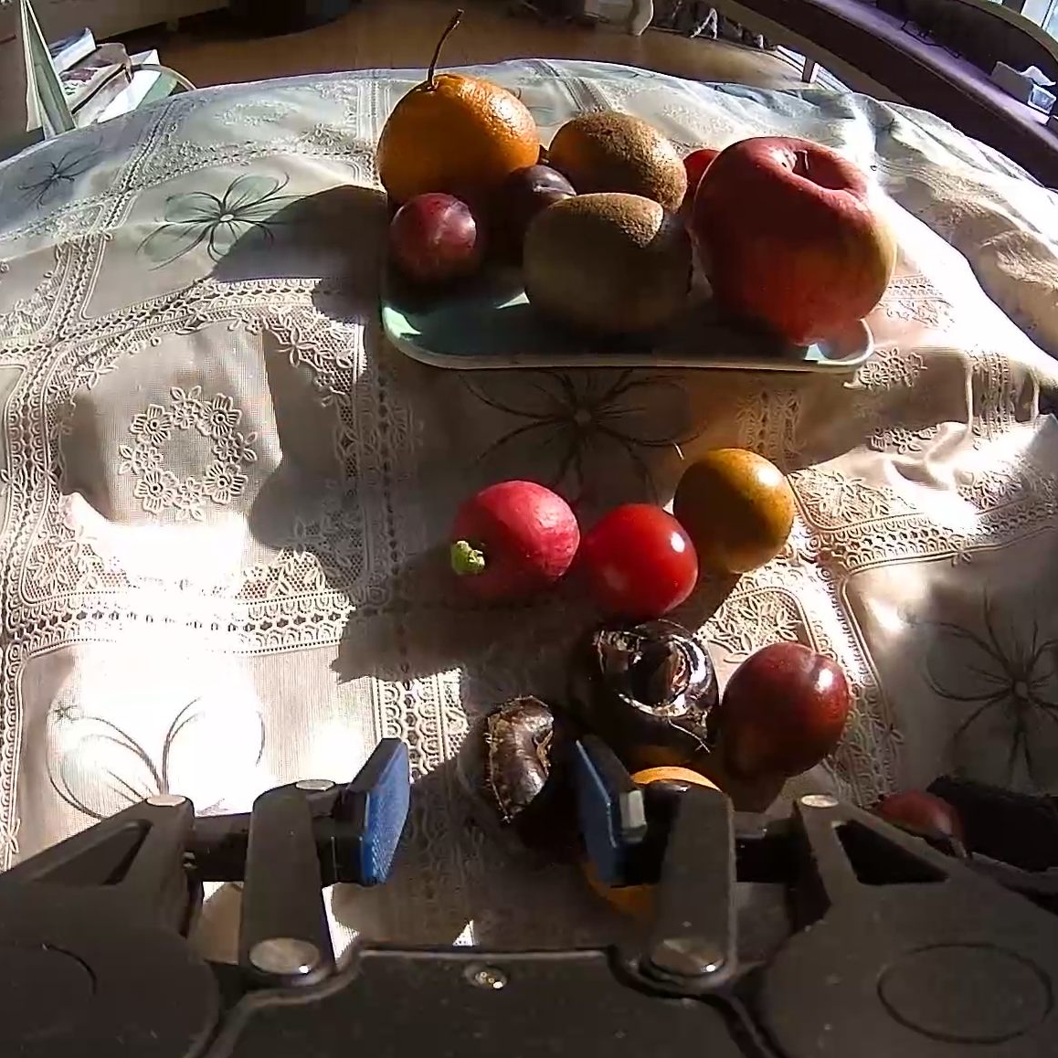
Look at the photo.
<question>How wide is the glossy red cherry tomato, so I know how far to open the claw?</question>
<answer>around 0.032 m</answer>
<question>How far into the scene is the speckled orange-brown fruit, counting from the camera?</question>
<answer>around 0.188 m</answer>
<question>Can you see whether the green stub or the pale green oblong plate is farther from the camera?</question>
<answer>the pale green oblong plate</answer>
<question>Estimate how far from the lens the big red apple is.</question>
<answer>around 0.184 m</answer>
